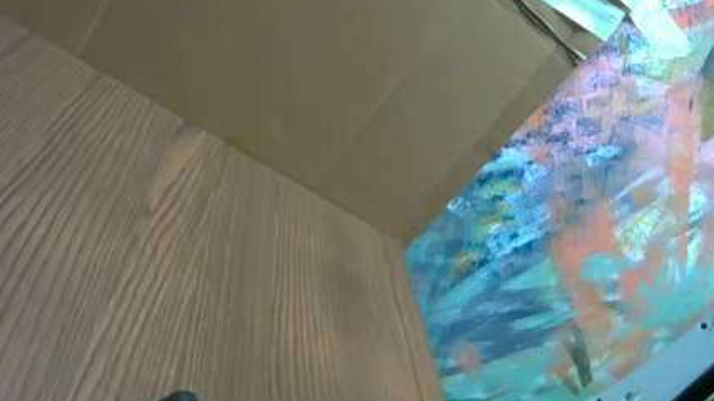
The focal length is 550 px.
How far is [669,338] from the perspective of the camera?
1.262 meters

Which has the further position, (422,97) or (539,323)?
(539,323)

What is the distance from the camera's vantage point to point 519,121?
36.04 inches

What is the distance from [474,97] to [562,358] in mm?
741

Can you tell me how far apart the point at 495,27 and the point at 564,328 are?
0.731 metres

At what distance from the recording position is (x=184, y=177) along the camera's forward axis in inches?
28.75

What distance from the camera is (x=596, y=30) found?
0.842 m

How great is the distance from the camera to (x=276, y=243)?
75.0 cm

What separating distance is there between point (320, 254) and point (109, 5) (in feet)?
1.412

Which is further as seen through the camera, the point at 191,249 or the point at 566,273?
the point at 566,273

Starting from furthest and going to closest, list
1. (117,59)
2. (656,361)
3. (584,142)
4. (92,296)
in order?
(584,142) → (117,59) → (92,296) → (656,361)

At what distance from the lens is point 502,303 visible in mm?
1147

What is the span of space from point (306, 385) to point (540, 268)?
27.40 inches

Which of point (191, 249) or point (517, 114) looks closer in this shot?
point (191, 249)

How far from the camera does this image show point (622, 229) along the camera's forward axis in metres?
1.078

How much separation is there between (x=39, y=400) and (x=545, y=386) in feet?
3.952

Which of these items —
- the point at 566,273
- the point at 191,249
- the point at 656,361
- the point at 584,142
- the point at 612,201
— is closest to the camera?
the point at 656,361

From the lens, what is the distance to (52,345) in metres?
0.439

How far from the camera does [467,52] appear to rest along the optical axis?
0.843 meters

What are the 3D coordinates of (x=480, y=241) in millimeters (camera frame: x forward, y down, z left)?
(1058, 81, -247)

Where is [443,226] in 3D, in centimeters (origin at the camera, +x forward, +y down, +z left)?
(103.0, 5.0, -16.8)

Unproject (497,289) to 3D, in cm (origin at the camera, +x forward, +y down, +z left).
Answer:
(112.9, 19.1, -30.1)

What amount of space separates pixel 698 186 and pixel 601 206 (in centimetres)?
21.4
